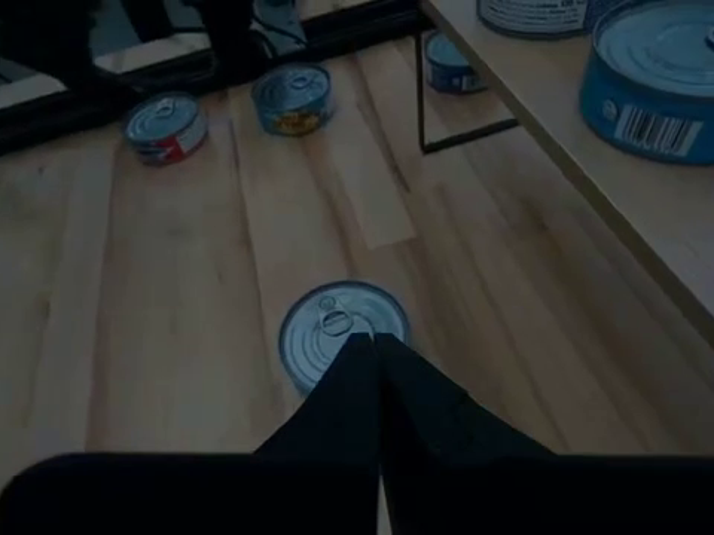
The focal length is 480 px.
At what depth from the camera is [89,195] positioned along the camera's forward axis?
1.599 ft

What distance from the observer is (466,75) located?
1.619 feet

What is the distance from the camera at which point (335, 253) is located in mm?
397

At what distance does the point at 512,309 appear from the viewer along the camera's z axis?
1.137ft

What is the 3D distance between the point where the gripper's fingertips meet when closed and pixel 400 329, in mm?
205

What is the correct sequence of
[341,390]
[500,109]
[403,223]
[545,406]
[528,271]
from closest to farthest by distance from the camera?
[341,390] < [545,406] < [528,271] < [403,223] < [500,109]

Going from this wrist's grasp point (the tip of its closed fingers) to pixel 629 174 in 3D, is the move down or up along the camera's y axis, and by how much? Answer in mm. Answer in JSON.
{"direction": "up", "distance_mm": 59}

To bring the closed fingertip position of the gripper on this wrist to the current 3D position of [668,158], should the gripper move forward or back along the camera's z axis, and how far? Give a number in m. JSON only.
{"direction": "forward", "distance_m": 0.102}

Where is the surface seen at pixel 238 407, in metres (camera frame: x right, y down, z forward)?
(-0.081, 0.096, 0.325)

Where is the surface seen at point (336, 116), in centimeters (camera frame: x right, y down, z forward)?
(-2.2, -16.0, 51.2)

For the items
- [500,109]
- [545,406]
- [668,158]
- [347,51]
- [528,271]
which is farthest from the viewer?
[347,51]

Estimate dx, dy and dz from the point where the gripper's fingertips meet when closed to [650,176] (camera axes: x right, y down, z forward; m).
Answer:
(0.120, -0.058, 0.101)

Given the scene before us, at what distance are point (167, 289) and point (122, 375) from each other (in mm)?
79

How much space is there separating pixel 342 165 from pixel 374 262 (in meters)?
0.123

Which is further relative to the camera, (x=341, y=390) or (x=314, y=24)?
(x=314, y=24)

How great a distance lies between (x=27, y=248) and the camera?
17.71 inches

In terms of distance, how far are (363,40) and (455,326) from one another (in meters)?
0.407

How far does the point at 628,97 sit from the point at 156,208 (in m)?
0.399

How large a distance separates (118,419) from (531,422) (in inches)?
10.88

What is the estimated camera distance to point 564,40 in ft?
0.921

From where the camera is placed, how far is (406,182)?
1.436 feet

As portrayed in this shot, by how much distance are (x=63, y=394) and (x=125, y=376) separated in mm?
49

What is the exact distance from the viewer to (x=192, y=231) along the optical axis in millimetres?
435

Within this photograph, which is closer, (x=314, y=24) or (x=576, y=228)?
(x=576, y=228)

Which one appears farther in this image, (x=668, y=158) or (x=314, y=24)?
(x=314, y=24)

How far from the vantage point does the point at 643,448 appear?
0.282 metres

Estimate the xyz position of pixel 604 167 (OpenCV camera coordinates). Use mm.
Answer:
(108, -44, 217)
